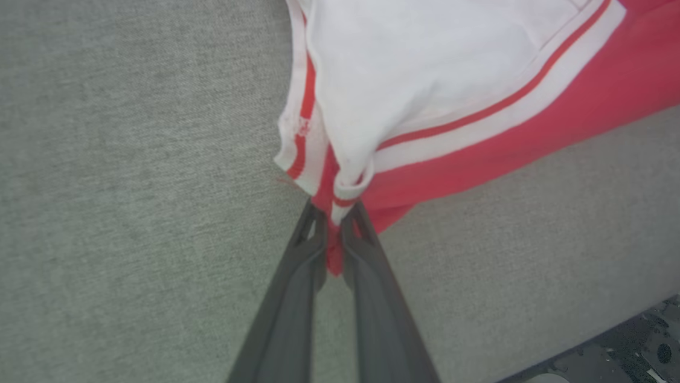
How much distance separates the camera from pixel (x=627, y=229)?

I'd estimate 15.0 centimeters.

How far away from the viewer does pixel (x=383, y=165) sit?

Its depth is about 12.1 centimeters.

Determine the distance from pixel (x=627, y=229) to pixel (x=186, y=258).

21.7 centimeters

